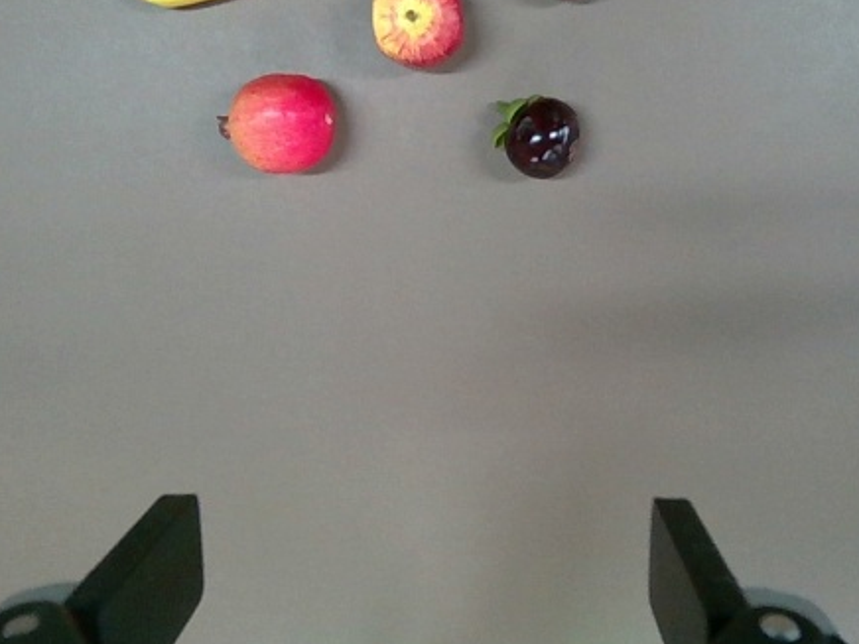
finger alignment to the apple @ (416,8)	left by 3.1 centimetres, up by 19.8 centimetres
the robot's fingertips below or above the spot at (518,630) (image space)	above
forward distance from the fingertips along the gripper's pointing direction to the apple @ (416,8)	39.5 centimetres
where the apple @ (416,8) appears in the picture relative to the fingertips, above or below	above
